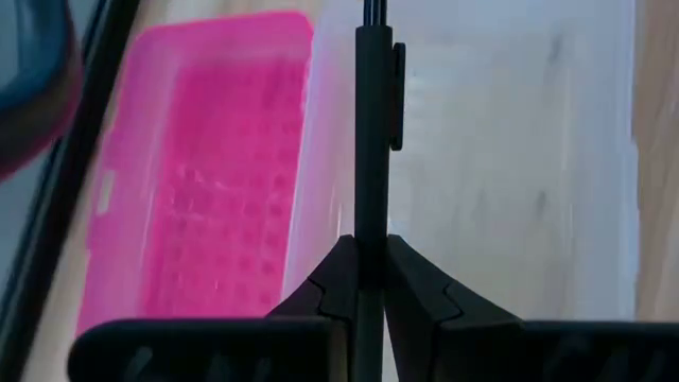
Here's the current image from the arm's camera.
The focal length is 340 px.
From the camera's point of view, is the black pen seen at 371,118 more than 20 centimetres away? Return a boolean.
=> False
Work out how far the black pen seen at 371,118 is from pixel 138,126.
=> Around 19.7 centimetres.
How much distance separates the camera from pixel 587,33?
=> Roughly 16.4 centimetres from the viewpoint.
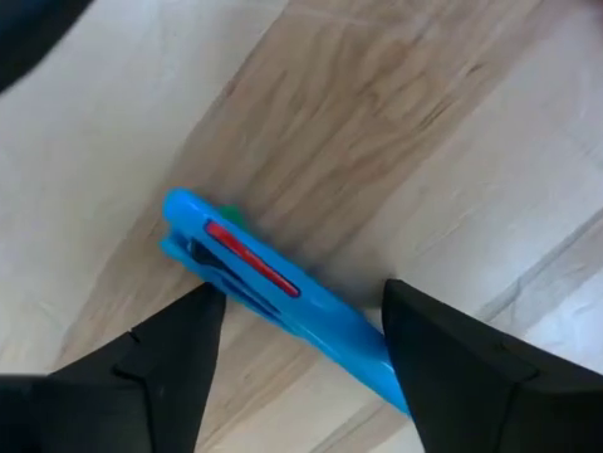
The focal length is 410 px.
From the camera's point of view, is the blue pen seen at 274,296 more than 20 centimetres away? Return a boolean.
=> False
Work out how far the blue pen seen at 274,296 is from pixel 584,355.
=> Around 8.9 centimetres.
How much distance separates the camera from pixel 313,303?
=> Roughly 9.8 centimetres from the viewpoint.
